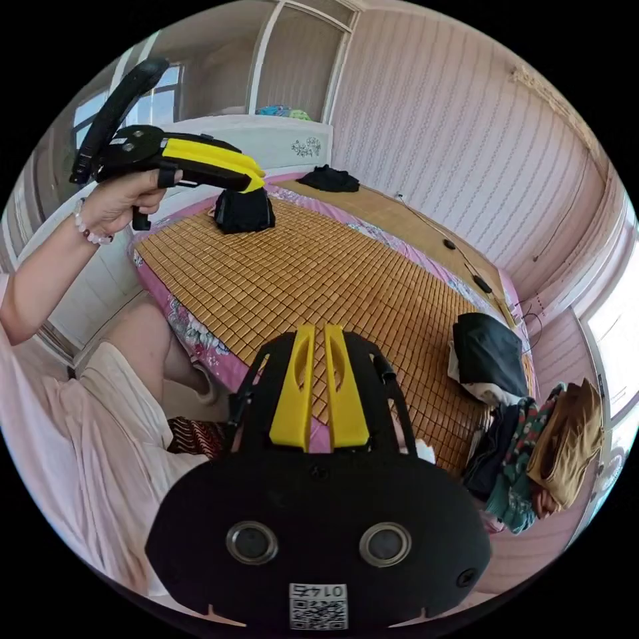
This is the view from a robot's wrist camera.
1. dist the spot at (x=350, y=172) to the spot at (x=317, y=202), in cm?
Around 93.0 cm, point to point.
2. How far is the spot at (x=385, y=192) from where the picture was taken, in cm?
It's roughly 149.6 cm from the lens.
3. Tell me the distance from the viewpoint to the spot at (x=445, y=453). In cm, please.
It's about 38.7 cm away.
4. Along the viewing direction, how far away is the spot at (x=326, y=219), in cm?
It's roughly 95.3 cm from the lens.
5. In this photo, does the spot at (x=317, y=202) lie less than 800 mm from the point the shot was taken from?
No.
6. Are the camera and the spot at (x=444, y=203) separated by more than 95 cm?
Yes.
